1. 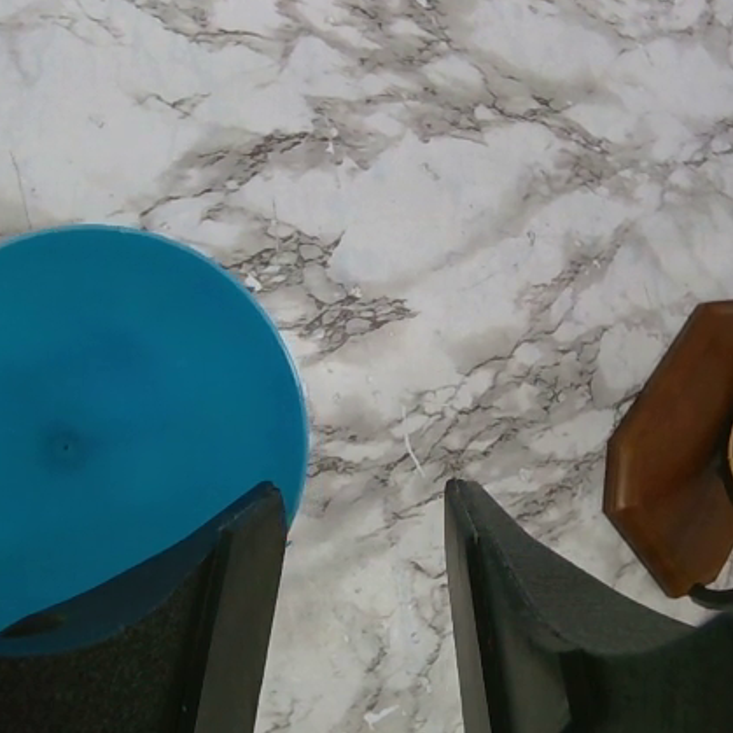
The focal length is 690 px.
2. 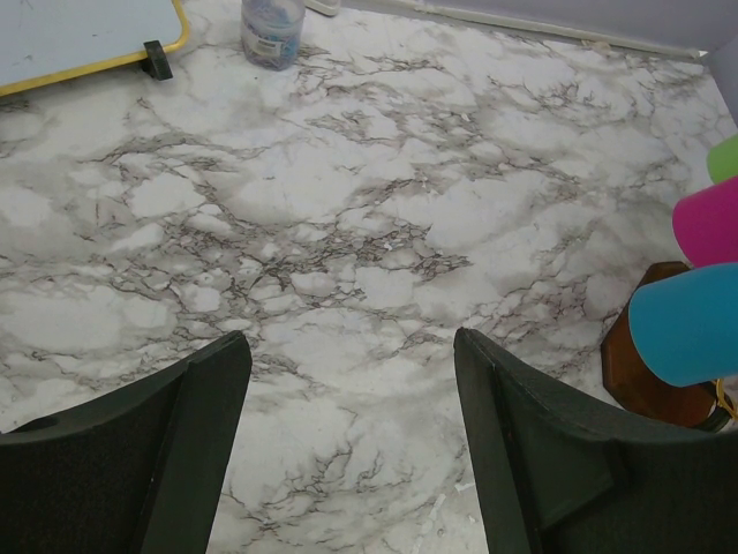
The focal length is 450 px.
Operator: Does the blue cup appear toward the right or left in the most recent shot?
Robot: right
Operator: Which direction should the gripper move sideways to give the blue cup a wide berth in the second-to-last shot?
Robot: right
